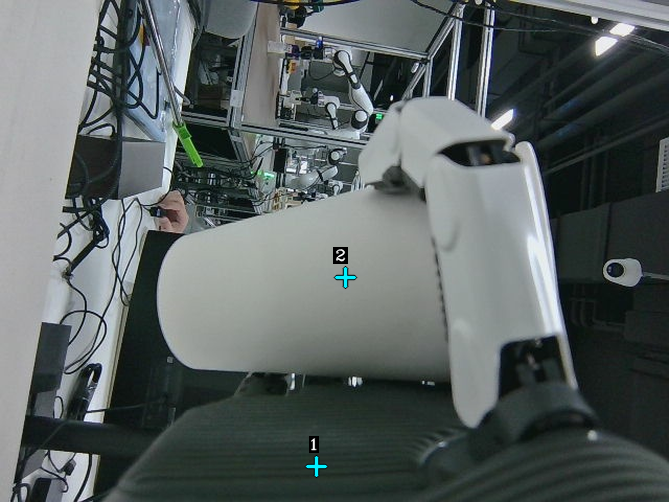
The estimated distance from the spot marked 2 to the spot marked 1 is 53 mm.
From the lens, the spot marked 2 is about 138 mm away.
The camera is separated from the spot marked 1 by 103 mm.
